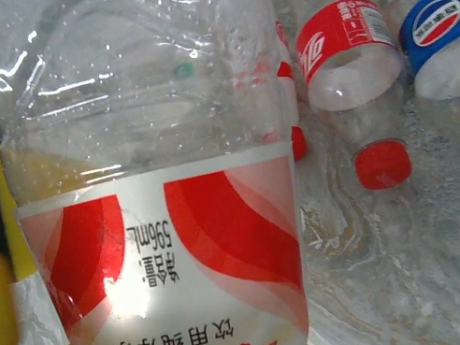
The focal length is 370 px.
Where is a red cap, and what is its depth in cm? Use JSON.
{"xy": [382, 165], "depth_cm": 21.6}
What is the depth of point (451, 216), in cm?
22.4
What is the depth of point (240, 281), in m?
0.063
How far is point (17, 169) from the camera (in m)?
0.073
